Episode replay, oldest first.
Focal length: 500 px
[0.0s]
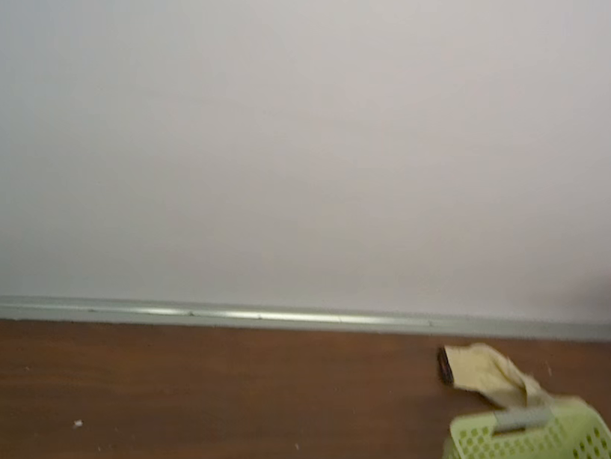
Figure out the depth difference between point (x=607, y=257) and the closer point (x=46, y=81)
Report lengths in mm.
About 208 mm
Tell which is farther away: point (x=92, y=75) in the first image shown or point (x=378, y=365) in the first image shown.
Point (x=378, y=365) in the first image shown
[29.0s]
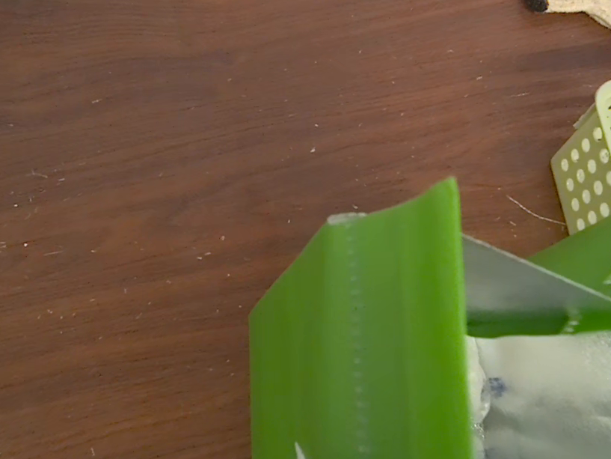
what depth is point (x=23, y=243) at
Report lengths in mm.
About 361 mm
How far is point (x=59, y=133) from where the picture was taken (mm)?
About 385 mm
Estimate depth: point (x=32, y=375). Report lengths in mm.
About 338 mm
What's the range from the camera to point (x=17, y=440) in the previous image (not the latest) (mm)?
About 543 mm
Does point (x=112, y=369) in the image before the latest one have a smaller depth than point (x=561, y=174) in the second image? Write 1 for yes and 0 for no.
0
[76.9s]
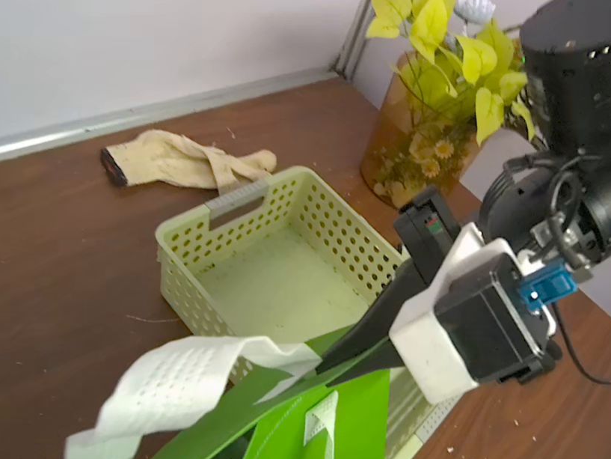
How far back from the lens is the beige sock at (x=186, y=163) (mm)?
About 646 mm
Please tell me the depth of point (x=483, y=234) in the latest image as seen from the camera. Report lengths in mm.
About 254 mm
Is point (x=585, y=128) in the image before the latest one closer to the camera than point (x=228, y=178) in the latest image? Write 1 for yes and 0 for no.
1
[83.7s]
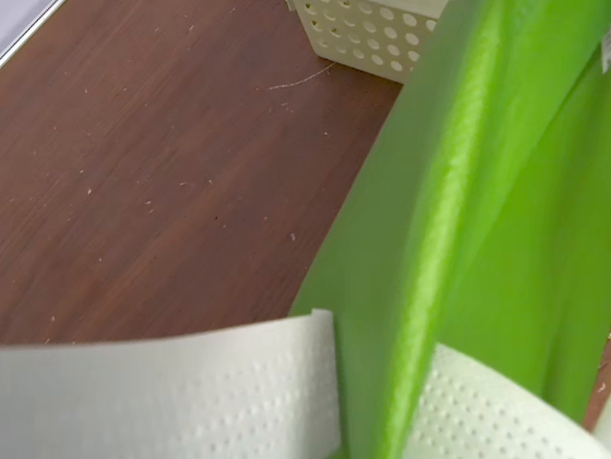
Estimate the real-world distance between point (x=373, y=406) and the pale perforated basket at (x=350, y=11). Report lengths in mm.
About 281 mm
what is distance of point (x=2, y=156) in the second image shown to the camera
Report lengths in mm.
About 378 mm
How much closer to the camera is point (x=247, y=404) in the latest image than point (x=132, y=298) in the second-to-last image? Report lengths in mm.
441 mm
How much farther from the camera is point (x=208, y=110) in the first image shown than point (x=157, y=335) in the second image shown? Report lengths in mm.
214 mm
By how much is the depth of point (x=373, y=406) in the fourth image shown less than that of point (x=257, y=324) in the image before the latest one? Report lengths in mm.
468 mm
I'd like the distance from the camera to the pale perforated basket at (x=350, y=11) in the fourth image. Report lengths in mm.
About 311 mm
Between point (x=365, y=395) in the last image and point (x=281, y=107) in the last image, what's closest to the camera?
Point (x=365, y=395) in the last image
